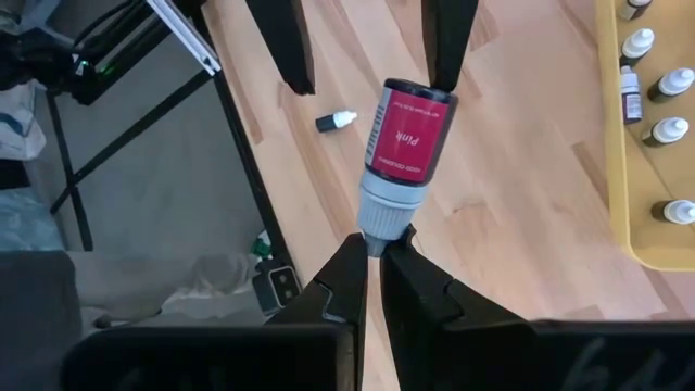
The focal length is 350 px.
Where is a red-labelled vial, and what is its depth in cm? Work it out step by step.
Pixel: (416, 109)
Edge pixels: (365, 161), (429, 180)
Apparent size = sqrt((429 - 365)^2 + (180 - 161)^2) = 67 px
Real size: about 1.6 cm
Distance from the camera = focal length * real size / apparent size = 350 * 1.6 / 67 = 8.4 cm
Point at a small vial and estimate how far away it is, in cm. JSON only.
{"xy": [674, 83], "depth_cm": 26.2}
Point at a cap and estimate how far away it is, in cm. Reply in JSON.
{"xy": [637, 43], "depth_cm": 27.2}
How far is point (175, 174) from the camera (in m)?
1.69
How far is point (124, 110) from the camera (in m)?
1.86
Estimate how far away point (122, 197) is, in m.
1.84
